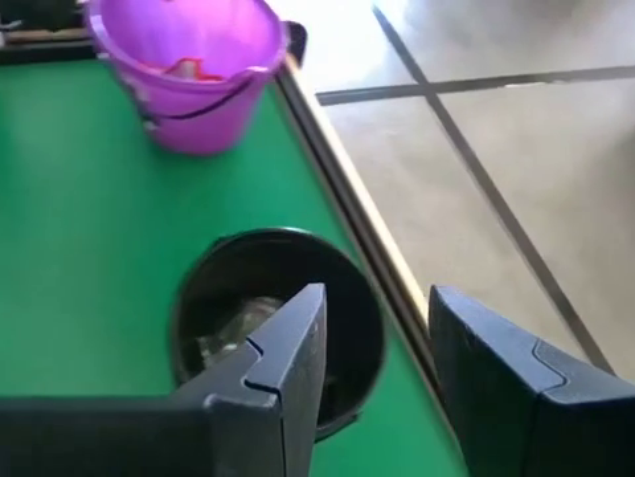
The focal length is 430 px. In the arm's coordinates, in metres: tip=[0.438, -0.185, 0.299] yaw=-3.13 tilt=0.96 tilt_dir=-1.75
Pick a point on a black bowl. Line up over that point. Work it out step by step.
Black bowl: pixel (356, 286)
Spot straight below the gripper: (266, 449)
Gap right in the image ≈ 0.048 m
Gap up in the image ≈ 0.104 m
Image right, in the arm's axes = (cos(yaw), sin(yaw)) = (cos(-3.13), sin(-3.13)) = (-1.000, -0.012)
Image up, in the arm's axes = (-sin(yaw), cos(yaw)) = (0.012, -1.000)
Move = gap right * image right + gap up * image up = 0.048 * (-1.000, -0.012) + 0.104 * (0.012, -1.000) = (-0.047, -0.105) m
New position = tip + move = (0.438, -0.185) + (-0.047, -0.105) = (0.391, -0.290) m
Length of the move = sqrt((-0.047)^2 + (-0.105)^2) = 0.115 m
Lined up already (within 0.02 m)? 0.115 >= 0.02, so no
